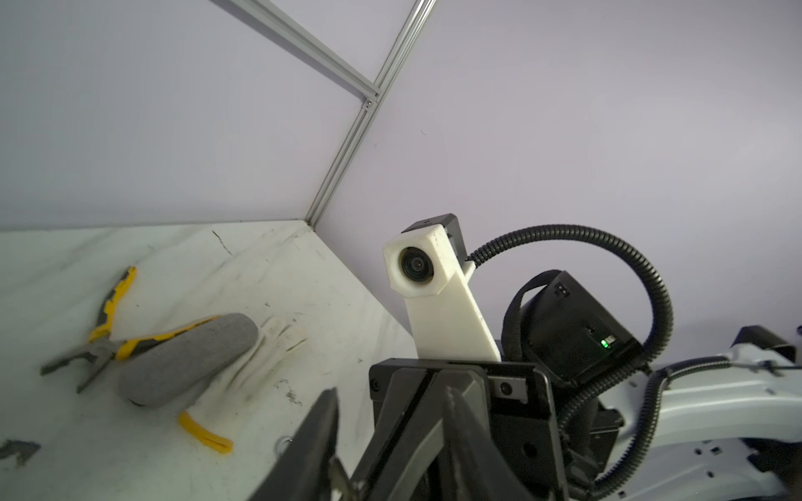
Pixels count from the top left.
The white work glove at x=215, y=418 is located 34.9 cm from the end effector's fingertips.
